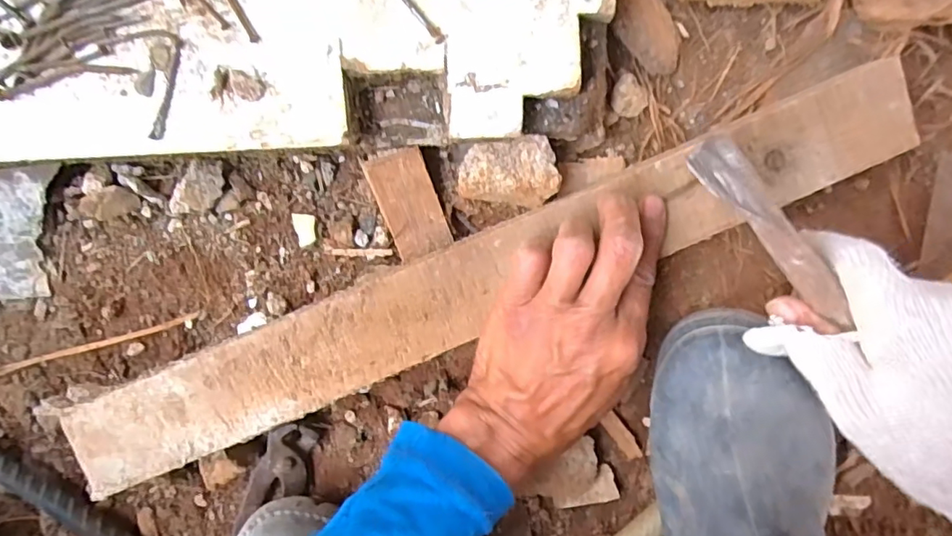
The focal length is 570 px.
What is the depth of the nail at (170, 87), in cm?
30.4
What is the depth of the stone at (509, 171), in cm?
34.0
